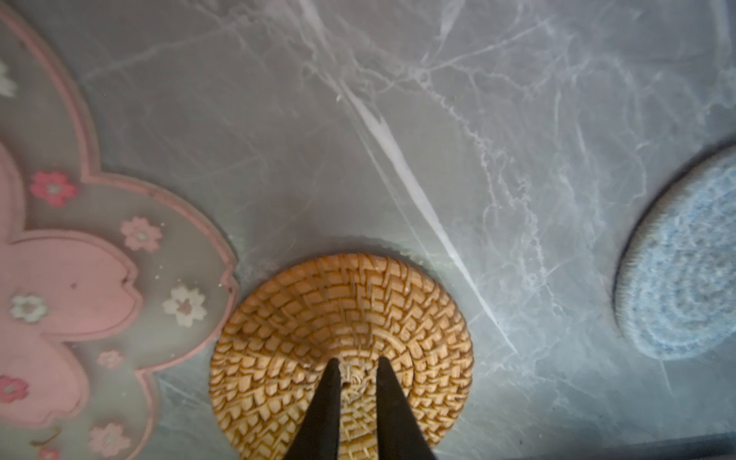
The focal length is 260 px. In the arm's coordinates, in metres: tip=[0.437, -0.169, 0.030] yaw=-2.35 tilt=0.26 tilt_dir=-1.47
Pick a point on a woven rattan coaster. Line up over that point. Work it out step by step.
Woven rattan coaster: at (342, 314)
Going straight down, the gripper lands at: (352, 355)
Error right in the picture ≈ -0.003 m
Error up in the picture ≈ 0.018 m
Picture right, in the arm's axes = (cos(yaw), sin(yaw)) = (cos(-2.35), sin(-2.35)) = (-0.703, -0.711)
Picture up, in the arm's axes = (-sin(yaw), cos(yaw)) = (0.711, -0.703)
Move = error right * picture right + error up * picture up = -0.003 * (-0.703, -0.711) + 0.018 * (0.711, -0.703) = (0.015, -0.011) m
Goal = tip + move = (0.437, -0.169) + (0.015, -0.011) = (0.452, -0.180) m
Length of the move = sqrt(0.015^2 + (-0.011)^2) = 0.019 m
Lined up to begin with (within 0.02 m)? 0.019 < 0.02, so yes
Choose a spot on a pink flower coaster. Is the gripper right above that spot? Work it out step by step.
Pink flower coaster: at (79, 279)
Going straight down, the gripper lands at: (352, 355)
Error right in the picture ≈ -0.088 m
Error up in the picture ≈ 0.037 m
Picture right, in the arm's axes = (cos(yaw), sin(yaw)) = (cos(-2.35), sin(-2.35)) = (-0.703, -0.711)
Picture up, in the arm's axes = (-sin(yaw), cos(yaw)) = (0.711, -0.703)
Move = error right * picture right + error up * picture up = -0.088 * (-0.703, -0.711) + 0.037 * (0.711, -0.703) = (0.088, 0.037) m
Goal = tip + move = (0.437, -0.169) + (0.088, 0.037) = (0.525, -0.132) m
Length of the move = sqrt(0.088^2 + 0.037^2) = 0.095 m
Lined up (within 0.02 m)? 0.095 >= 0.02, so no
